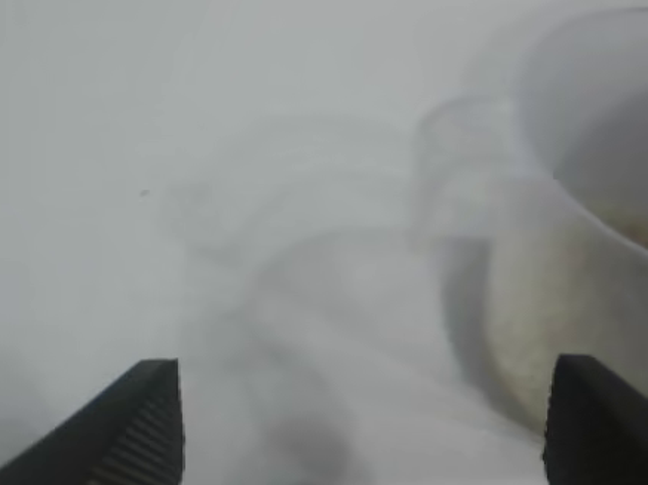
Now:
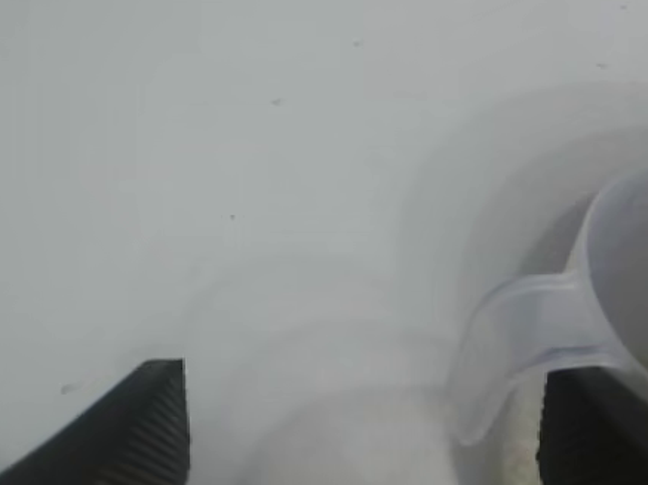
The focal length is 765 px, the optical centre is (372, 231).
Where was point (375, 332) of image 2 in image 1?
[400, 189]
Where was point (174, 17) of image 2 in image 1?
out of view
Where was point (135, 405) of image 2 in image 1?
on the gripper
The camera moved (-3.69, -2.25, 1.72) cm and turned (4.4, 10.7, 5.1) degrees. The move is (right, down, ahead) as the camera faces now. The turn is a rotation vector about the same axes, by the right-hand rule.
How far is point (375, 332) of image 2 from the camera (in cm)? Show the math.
In image 1: (400, 189)
Lens distortion: small
Without the rotation = (400, 189) rotated by (-4.4, -10.7, -5.1) degrees = (255, 252)
Parallax in x = 255 - 375 = -120 px
Pixels from centre = 255 - 372 = -117 px
Depth = (focal length * move right - pixels from centre * move ahead) / parallax = (765 * (-3.69) - (-117) * 1.72) / (-120) = (-2822.85 - (-201.24)) / (-120) = -2621.61 / (-120) = 21.8 cm
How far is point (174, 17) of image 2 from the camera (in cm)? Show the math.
In image 1: out of view, so can't triangulate
Depth ~ 32.1 cm
